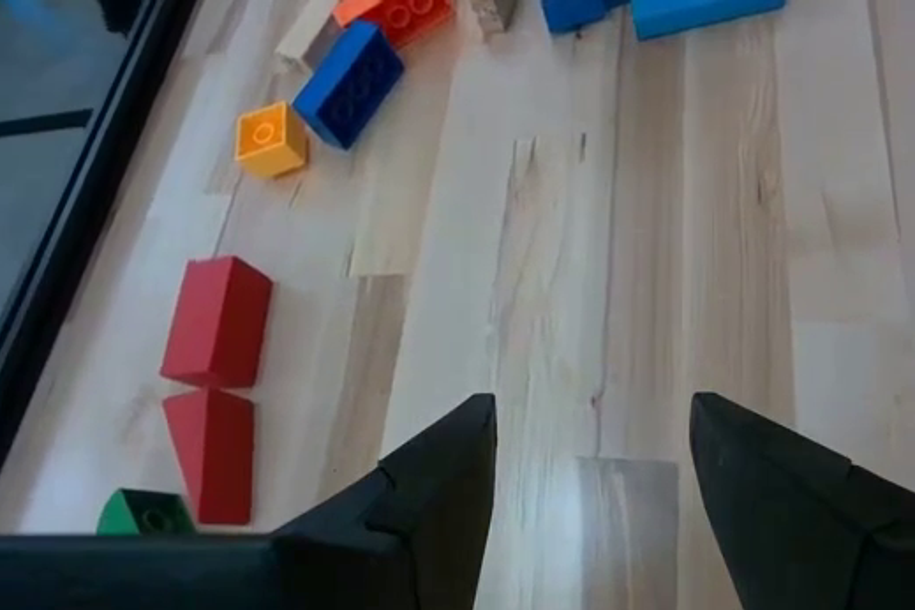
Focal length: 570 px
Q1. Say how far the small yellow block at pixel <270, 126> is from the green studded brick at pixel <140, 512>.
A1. 21.2 cm

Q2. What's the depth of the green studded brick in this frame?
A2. 24.5 cm

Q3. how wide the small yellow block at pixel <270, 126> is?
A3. 4.0 cm

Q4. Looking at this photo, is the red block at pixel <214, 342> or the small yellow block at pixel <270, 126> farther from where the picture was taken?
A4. the small yellow block

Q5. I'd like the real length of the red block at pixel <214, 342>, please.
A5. 6.5 cm

